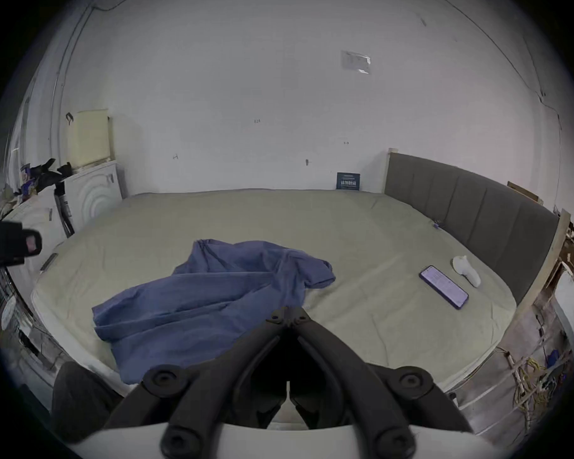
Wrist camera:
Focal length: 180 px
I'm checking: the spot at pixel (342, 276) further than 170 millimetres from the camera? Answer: yes
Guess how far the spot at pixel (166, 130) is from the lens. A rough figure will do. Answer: 102 centimetres
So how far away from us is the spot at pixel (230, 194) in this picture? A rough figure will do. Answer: 107 centimetres
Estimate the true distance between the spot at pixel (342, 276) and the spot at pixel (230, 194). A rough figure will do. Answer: 87 centimetres
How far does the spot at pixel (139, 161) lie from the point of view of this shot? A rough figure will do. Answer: 110 centimetres
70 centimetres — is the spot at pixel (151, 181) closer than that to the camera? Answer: no
